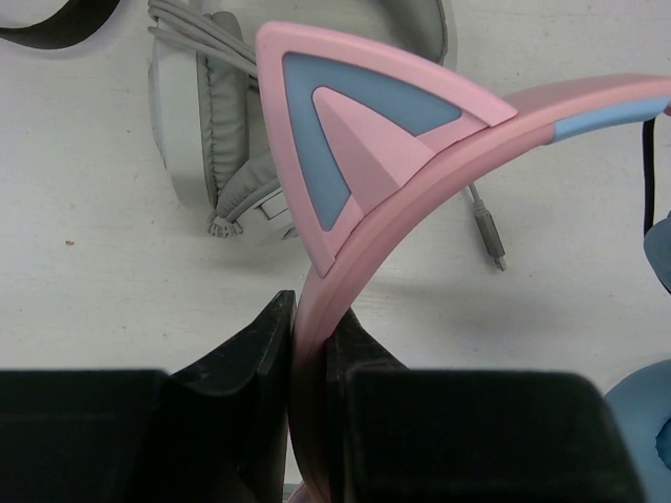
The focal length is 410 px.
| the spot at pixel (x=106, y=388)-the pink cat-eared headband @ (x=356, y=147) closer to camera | spot at pixel (x=106, y=388) |
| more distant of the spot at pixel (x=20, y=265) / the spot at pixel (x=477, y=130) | spot at pixel (x=20, y=265) |
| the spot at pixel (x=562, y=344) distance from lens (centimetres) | 32.7 |
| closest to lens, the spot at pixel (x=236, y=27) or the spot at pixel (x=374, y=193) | spot at pixel (x=374, y=193) |
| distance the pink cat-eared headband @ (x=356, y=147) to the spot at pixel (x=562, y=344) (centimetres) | 31.6 |
